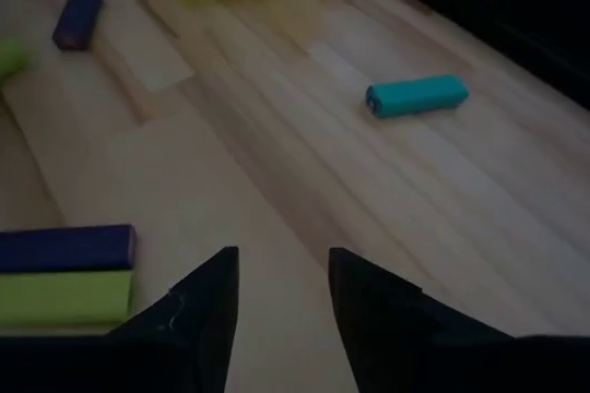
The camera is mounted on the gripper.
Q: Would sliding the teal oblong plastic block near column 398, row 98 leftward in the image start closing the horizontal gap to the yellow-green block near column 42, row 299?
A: yes
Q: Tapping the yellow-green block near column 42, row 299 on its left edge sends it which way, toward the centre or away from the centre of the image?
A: toward the centre
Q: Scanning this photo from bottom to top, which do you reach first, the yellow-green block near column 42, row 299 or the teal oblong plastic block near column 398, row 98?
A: the yellow-green block
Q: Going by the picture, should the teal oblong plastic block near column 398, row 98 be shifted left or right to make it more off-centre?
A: right
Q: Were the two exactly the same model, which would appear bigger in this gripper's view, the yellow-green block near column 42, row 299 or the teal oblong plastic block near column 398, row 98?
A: the yellow-green block
